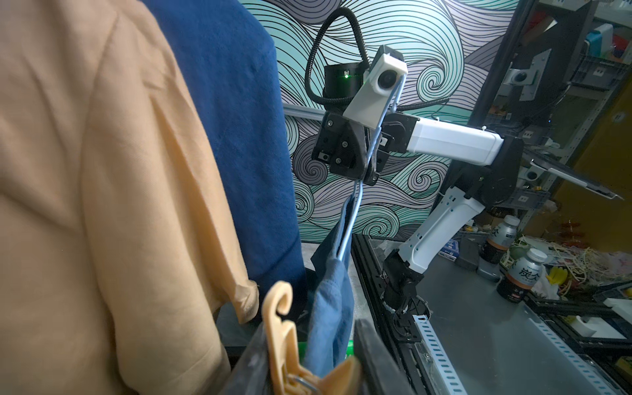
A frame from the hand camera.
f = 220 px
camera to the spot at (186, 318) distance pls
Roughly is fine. Somewhere near 12 centimeters.
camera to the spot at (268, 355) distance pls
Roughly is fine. Somewhere near 8 centimeters.
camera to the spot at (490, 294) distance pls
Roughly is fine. Somewhere near 70 centimeters.
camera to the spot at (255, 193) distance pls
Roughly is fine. Somewhere near 18 centimeters.
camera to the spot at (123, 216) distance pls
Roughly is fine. Somewhere near 9 centimeters.
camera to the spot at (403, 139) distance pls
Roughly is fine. Somewhere near 37 centimeters.
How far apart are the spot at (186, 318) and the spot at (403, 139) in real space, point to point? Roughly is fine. 37 centimeters
